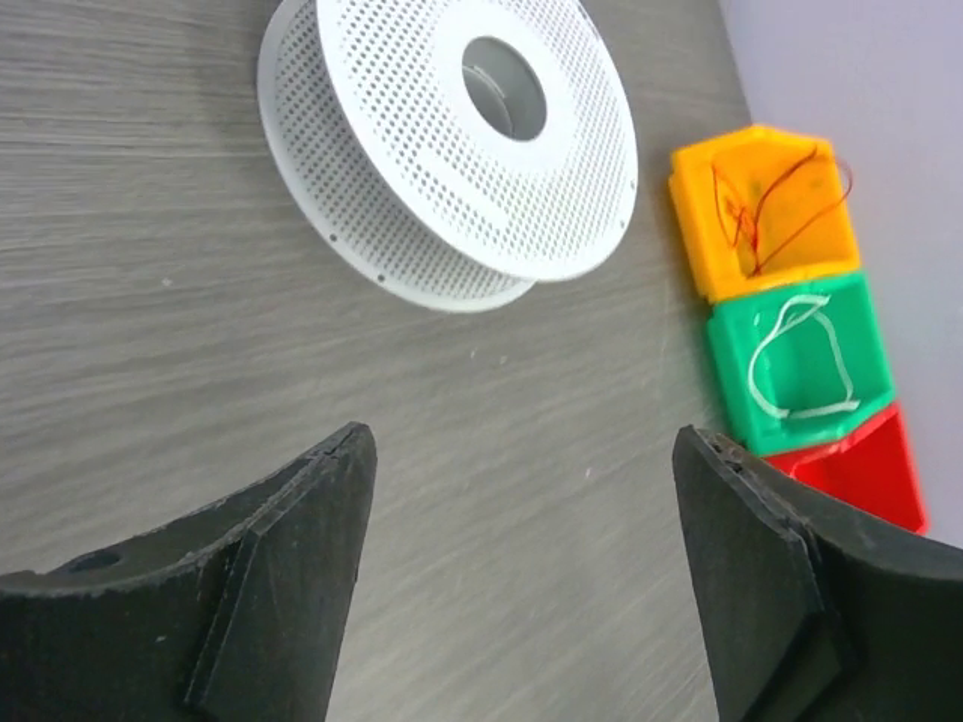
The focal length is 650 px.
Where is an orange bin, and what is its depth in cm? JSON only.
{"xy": [756, 184], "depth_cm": 58.2}
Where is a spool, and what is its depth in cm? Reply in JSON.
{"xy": [446, 112], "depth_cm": 29.1}
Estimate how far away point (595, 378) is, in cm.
42.5
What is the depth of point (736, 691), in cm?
10.5
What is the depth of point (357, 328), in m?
0.314
